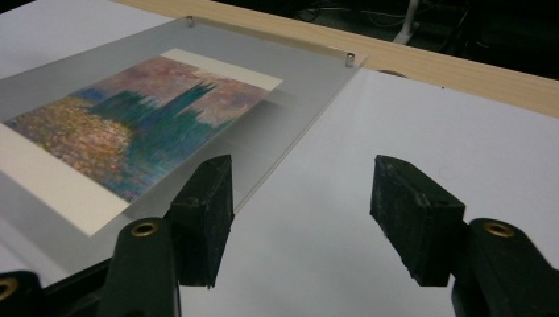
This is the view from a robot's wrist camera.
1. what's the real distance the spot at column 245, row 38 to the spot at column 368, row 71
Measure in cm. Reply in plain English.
The spot at column 245, row 38 and the spot at column 368, row 71 sit about 15.6 centimeters from each other.
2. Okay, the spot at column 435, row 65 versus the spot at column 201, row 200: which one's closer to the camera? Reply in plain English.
From the camera's viewpoint, the closer of the spot at column 435, row 65 and the spot at column 201, row 200 is the spot at column 201, row 200.
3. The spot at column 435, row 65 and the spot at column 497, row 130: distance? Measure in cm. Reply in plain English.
Measured in 3D, the distance from the spot at column 435, row 65 to the spot at column 497, row 130 is 12.3 centimeters.
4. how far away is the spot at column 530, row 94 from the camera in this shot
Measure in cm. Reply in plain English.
Relative to the camera, the spot at column 530, row 94 sits at a depth of 27.9 centimeters.
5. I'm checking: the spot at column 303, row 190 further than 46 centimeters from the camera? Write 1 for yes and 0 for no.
0
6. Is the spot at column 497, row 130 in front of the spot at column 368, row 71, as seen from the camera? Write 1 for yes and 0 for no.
1
